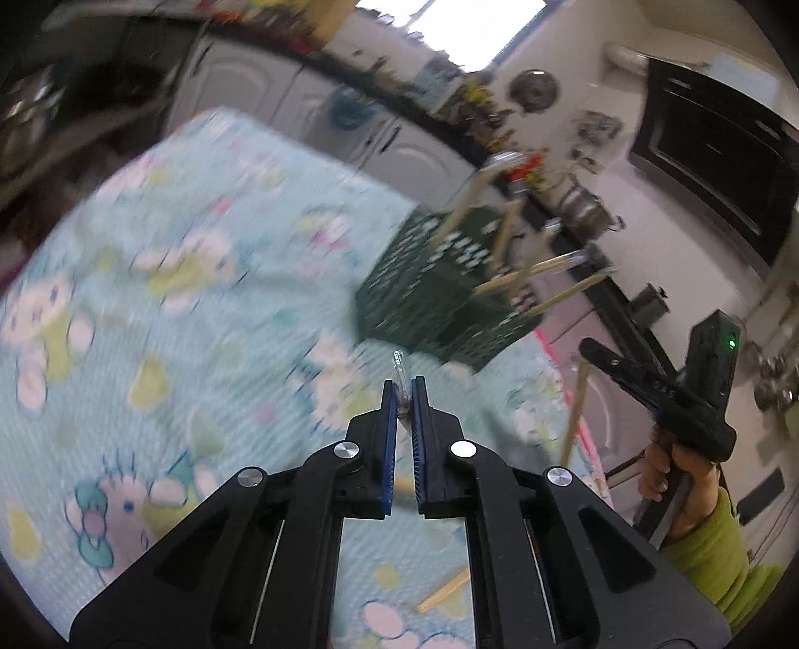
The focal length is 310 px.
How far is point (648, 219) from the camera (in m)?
0.97
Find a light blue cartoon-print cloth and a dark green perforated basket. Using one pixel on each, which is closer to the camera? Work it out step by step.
Light blue cartoon-print cloth: pixel (179, 341), depth ≈ 17.6 cm
Dark green perforated basket: pixel (414, 303), depth ≈ 27.3 cm
Comparison: 17.6 < 27.3
Closer to the camera: light blue cartoon-print cloth
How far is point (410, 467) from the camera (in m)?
0.23
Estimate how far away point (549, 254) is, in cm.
78.5
